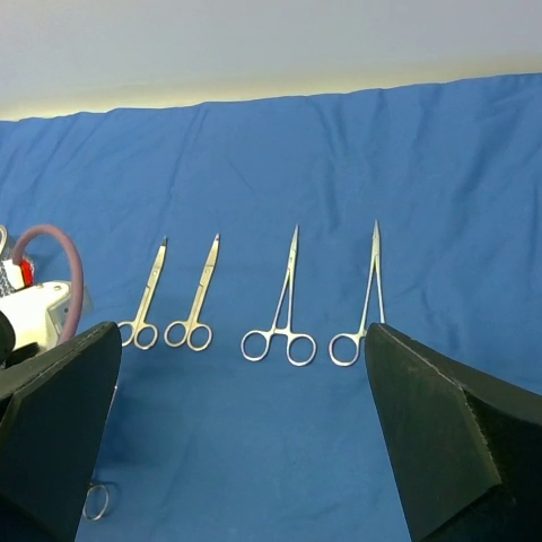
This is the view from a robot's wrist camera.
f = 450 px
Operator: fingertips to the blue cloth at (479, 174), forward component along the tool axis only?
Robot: Looks like 290 mm.
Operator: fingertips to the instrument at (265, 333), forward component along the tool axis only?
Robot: Looks like 149 mm.
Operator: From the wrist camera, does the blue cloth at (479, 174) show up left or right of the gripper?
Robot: The answer is right.
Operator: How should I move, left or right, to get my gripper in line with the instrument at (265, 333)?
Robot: Pretty sure it's right.
